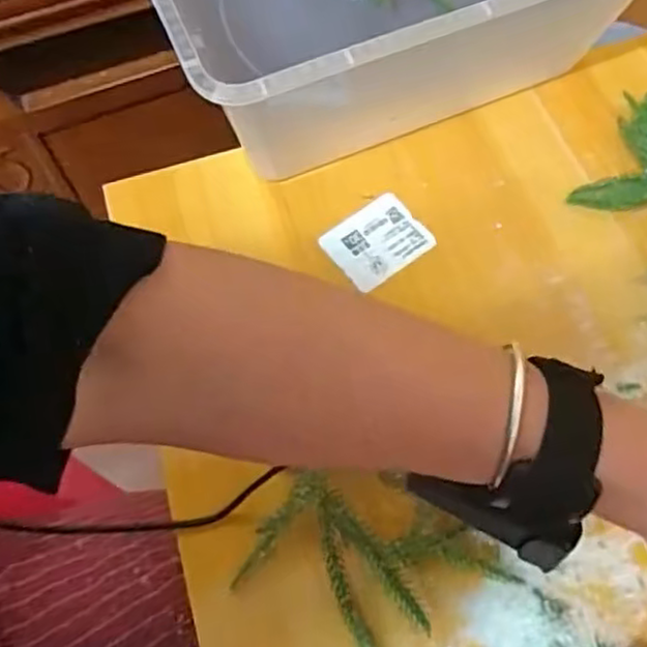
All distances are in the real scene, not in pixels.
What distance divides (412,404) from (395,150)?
0.265 metres

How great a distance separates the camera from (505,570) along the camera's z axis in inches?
13.65

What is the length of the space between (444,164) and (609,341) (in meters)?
0.154

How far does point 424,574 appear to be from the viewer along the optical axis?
1.205 feet

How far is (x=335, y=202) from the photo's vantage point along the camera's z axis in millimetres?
475

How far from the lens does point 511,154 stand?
464mm

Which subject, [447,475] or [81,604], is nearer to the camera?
[447,475]

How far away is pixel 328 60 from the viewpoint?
338mm

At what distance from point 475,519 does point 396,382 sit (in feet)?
0.333

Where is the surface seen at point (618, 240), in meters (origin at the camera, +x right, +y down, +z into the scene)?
(0.184, -0.052, 0.440)

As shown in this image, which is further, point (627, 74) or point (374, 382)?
point (627, 74)

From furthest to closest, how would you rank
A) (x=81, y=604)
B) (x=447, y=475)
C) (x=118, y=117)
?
(x=118, y=117), (x=81, y=604), (x=447, y=475)

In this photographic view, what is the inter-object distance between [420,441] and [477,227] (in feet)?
0.728

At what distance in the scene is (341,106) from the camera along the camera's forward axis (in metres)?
0.474

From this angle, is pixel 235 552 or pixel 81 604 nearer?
pixel 235 552

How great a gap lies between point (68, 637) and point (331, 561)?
0.521 ft

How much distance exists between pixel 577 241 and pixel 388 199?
0.397ft

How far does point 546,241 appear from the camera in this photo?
442mm

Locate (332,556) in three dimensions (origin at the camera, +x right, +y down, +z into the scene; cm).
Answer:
(0.6, 10.8, 36.1)

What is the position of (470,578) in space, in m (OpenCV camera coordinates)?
(0.072, 0.121, 0.365)

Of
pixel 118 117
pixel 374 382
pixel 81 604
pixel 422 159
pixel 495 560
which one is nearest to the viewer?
pixel 374 382

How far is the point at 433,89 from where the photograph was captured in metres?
0.474

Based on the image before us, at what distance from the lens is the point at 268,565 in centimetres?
37.9
